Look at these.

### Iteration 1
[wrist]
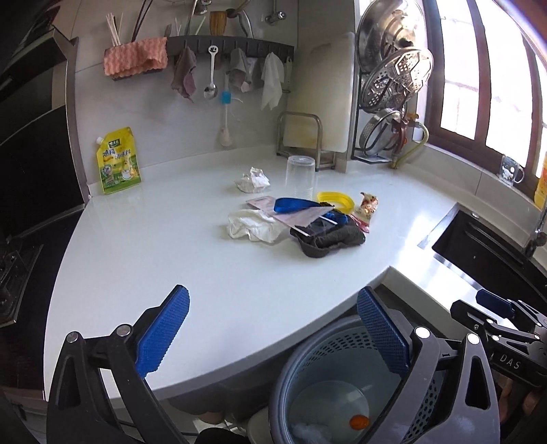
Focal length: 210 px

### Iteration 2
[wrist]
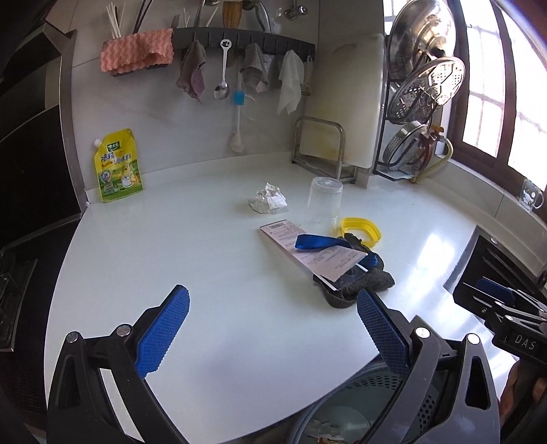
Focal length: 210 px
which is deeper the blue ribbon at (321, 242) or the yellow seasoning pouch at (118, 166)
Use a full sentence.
Measured from the camera, the farther of the blue ribbon at (321, 242) and the yellow seasoning pouch at (118, 166) is the yellow seasoning pouch.
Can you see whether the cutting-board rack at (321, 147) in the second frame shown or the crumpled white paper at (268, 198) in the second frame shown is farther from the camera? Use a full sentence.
Ranking the cutting-board rack at (321, 147) in the second frame shown and the crumpled white paper at (268, 198) in the second frame shown by depth, the farther comes out as the cutting-board rack.
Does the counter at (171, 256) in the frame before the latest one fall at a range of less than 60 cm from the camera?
Yes.
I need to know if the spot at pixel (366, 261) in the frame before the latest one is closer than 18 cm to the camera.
No.
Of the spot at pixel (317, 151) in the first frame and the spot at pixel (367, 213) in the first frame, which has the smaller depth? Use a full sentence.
Looking at the spot at pixel (317, 151) in the first frame and the spot at pixel (367, 213) in the first frame, the camera sits closer to the spot at pixel (367, 213) in the first frame.
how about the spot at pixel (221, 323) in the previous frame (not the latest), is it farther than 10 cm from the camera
Yes.
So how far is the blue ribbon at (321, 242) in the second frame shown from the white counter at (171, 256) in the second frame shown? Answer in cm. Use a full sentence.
The distance from the blue ribbon at (321, 242) in the second frame shown to the white counter at (171, 256) in the second frame shown is 21.4 cm.
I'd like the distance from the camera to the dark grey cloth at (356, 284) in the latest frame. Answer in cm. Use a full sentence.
The z-distance from the camera to the dark grey cloth at (356, 284) in the latest frame is 22.7 cm.
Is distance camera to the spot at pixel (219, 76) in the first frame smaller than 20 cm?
No.
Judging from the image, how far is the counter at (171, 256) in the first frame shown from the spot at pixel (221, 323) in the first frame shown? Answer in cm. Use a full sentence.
The counter at (171, 256) in the first frame shown and the spot at pixel (221, 323) in the first frame shown are 13.1 cm apart.
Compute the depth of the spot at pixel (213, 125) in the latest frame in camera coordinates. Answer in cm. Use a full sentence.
Looking through the camera, the spot at pixel (213, 125) in the latest frame is about 50.9 cm away.
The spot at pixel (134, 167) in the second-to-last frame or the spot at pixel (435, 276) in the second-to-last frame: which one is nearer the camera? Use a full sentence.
Of the two, the spot at pixel (134, 167) in the second-to-last frame and the spot at pixel (435, 276) in the second-to-last frame, the one nearest the camera is the spot at pixel (435, 276) in the second-to-last frame.
